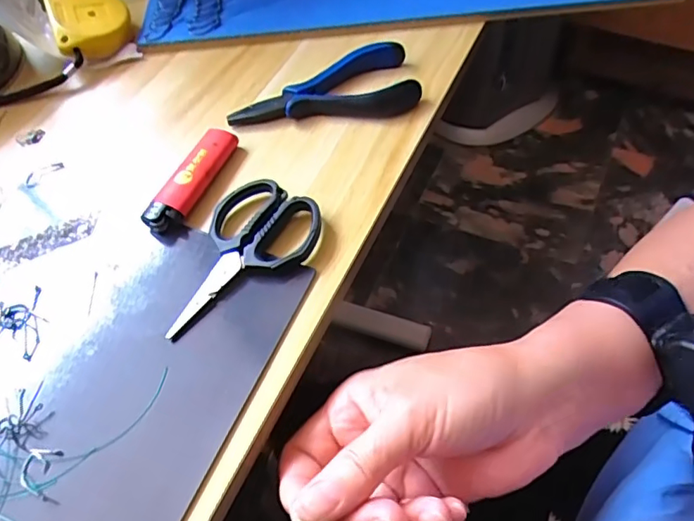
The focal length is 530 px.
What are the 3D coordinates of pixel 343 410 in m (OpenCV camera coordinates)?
(-0.002, 0.072, 0.256)

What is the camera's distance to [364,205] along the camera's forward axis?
0.30m

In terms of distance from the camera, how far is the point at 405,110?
34.0cm

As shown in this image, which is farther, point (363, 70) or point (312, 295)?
point (363, 70)

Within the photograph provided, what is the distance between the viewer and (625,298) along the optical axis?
0.28 meters

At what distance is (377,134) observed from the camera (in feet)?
1.08

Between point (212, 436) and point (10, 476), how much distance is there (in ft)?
0.29

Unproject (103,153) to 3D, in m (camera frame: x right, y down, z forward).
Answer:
(-0.158, -0.070, 0.346)

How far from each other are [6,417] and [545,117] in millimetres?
1571

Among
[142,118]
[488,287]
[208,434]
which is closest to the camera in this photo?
[208,434]

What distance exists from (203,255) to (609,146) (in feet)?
4.58

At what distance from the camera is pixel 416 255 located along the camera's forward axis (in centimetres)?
131.0

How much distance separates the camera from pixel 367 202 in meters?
0.30

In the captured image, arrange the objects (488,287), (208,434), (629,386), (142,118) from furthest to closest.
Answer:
(488,287), (142,118), (629,386), (208,434)

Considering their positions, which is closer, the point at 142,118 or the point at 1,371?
the point at 1,371

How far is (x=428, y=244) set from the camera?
131.7cm

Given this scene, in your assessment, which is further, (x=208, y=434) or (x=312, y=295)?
(x=312, y=295)

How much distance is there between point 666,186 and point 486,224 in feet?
1.55

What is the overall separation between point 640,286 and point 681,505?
0.16 meters

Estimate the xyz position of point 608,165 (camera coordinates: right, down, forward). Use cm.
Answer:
(67.8, -24.5, 138.0)

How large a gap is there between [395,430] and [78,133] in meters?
0.29

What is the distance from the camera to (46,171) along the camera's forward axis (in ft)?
1.10

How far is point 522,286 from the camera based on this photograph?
1195 mm
